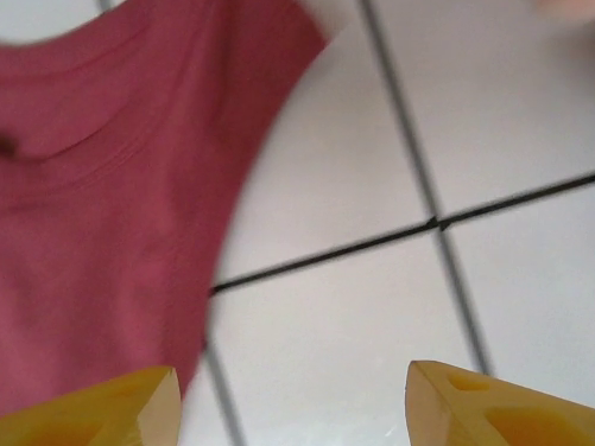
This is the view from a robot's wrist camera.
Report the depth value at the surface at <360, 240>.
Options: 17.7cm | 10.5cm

17.7cm

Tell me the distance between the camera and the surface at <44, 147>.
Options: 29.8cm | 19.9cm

19.9cm

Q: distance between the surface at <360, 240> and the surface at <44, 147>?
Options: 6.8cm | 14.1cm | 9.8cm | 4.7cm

14.1cm

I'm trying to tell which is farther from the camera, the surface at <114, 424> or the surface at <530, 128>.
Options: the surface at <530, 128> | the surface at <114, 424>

the surface at <530, 128>

